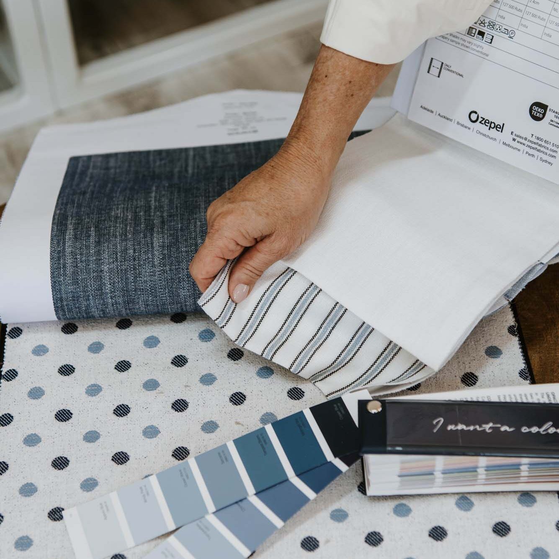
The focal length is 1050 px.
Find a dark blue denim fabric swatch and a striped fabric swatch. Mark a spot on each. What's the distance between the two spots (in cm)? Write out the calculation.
Dark blue denim fabric swatch: pixel (137, 226), depth ≈ 106.9 cm
Striped fabric swatch: pixel (310, 334), depth ≈ 101.2 cm
Difference across the image ≈ 20.4 cm
Depth difference = 106.9 − 101.2 = 5.7 cm
Straight-line distance = √(difference across the image² + depth difference²) = √(20.4² + 5.7²) = 21.2 cm
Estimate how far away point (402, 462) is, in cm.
90.0
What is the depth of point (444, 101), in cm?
107.2
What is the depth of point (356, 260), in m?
0.999
